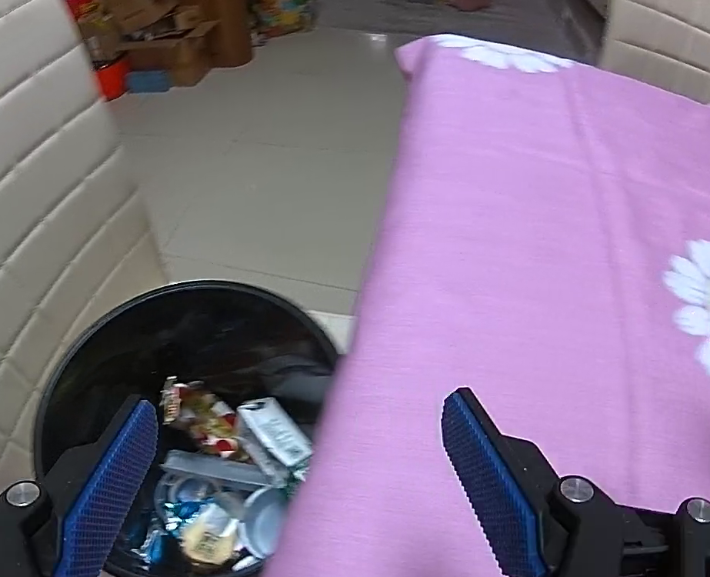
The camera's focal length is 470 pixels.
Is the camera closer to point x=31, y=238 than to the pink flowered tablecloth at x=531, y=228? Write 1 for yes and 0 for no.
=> 0
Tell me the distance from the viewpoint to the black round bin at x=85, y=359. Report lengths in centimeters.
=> approx. 30.6 centimeters
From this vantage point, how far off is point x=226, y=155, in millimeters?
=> approx. 1582 millimeters
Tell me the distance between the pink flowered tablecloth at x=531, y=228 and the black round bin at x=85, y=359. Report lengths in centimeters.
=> approx. 33.1 centimeters
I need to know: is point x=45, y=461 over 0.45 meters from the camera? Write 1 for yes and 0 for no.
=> 0
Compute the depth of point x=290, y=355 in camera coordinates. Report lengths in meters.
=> approx. 0.368 meters
